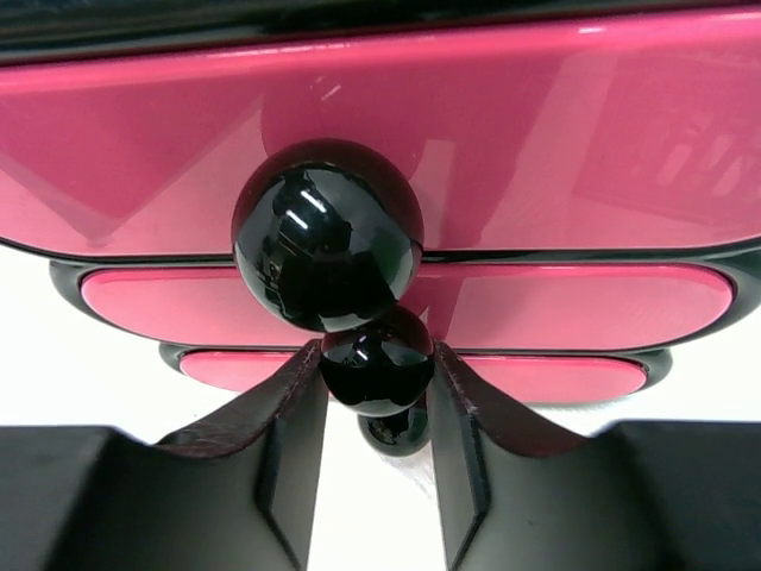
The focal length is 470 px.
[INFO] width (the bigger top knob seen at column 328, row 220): 3.1 cm
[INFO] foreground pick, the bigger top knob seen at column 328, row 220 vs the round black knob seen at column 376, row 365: The bigger top knob
